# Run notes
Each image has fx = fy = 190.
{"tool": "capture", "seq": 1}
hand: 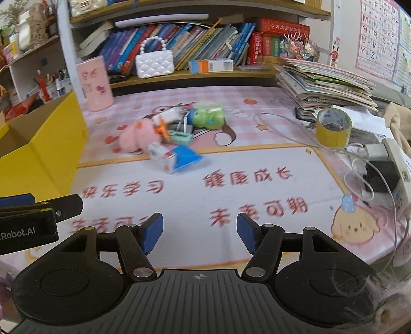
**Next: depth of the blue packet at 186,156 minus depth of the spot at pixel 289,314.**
24.4 cm

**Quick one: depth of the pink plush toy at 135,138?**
31.0 cm

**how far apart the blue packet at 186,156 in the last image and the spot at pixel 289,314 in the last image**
25.5 cm

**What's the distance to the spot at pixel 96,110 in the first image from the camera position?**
49.4 cm

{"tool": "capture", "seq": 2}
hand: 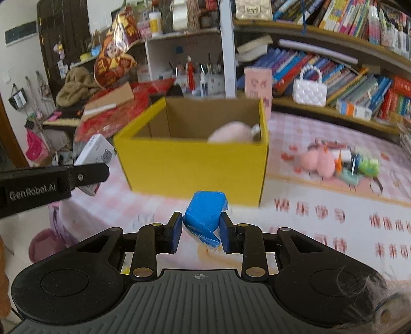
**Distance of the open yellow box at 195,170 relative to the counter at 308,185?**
22.0 cm

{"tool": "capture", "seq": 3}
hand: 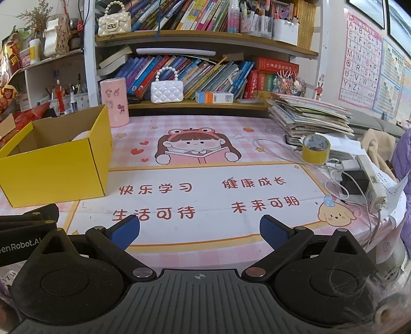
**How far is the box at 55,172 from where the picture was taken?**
25.5 cm

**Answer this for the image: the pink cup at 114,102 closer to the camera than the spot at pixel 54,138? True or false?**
false

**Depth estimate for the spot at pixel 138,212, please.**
29.4 cm

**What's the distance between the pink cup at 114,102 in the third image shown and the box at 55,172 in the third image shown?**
36.2 cm

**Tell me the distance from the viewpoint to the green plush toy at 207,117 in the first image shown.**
35.5 cm

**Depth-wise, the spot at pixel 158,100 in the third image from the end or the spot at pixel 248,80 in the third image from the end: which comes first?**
the spot at pixel 158,100 in the third image from the end

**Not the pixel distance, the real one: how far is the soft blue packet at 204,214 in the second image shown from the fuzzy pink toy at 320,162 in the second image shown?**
30.3 cm

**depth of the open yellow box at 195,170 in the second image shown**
27.8 cm

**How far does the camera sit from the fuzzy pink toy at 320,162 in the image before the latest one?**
32.1 cm

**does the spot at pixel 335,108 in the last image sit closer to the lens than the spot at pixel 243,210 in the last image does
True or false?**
false

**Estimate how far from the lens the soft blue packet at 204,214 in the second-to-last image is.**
13.2 cm

